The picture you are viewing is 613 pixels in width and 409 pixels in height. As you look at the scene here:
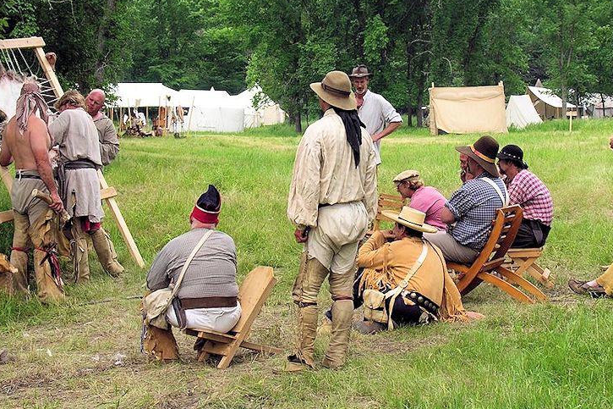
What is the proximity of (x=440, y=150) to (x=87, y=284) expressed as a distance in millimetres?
12596

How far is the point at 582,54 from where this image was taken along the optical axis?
41.9 m

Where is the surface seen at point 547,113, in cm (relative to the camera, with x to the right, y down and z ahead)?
(1476, -559, 5004)

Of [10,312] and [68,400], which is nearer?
[68,400]

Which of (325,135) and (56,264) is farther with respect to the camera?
(56,264)

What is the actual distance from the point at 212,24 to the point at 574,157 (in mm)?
43666

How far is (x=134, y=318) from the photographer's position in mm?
7028

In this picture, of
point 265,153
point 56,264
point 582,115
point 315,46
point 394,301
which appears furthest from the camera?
point 582,115

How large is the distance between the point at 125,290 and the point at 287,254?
1.95 m

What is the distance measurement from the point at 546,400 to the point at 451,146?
17587mm

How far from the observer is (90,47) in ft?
54.1

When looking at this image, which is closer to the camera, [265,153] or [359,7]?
[265,153]

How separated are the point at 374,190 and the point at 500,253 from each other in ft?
6.12

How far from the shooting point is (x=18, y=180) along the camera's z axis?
7.52 m

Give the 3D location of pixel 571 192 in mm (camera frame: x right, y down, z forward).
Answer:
(3848, -171, 11881)

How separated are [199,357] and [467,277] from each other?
2434 mm

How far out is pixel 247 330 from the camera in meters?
5.58

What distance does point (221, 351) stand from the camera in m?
5.57

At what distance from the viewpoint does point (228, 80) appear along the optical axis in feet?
194

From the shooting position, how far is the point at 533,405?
427 centimetres

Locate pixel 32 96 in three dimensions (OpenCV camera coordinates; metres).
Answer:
(-2.39, -0.94, 7.35)

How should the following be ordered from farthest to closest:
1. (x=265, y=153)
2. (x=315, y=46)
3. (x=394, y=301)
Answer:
(x=315, y=46), (x=265, y=153), (x=394, y=301)

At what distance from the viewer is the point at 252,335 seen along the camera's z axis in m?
6.33
